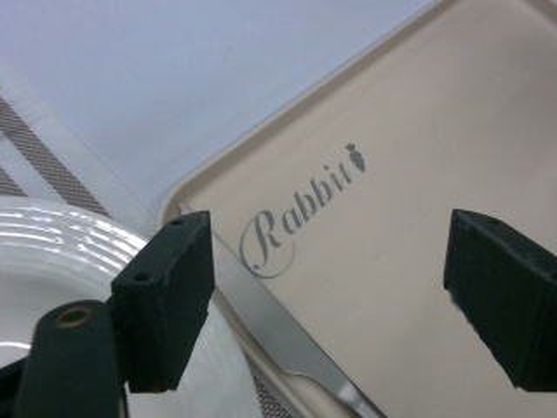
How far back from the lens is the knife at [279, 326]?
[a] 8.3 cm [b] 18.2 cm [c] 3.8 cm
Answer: [b] 18.2 cm
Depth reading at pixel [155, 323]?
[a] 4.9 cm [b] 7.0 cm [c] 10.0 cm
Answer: [b] 7.0 cm
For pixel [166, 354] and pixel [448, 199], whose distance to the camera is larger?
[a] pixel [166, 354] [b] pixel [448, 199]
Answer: [b] pixel [448, 199]
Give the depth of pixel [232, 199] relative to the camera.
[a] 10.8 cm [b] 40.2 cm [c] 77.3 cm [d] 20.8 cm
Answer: [d] 20.8 cm
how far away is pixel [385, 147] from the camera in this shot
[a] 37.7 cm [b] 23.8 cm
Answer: [b] 23.8 cm
